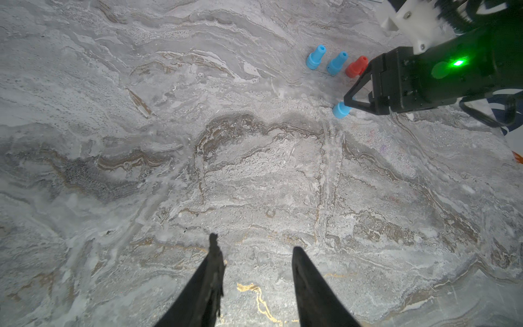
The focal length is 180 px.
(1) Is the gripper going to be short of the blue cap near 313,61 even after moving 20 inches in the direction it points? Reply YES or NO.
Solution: NO
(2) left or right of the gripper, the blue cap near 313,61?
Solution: right
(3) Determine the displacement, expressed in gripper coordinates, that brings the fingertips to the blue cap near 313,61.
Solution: right: 4.2 inches / up: 3.0 inches / forward: 12.9 inches
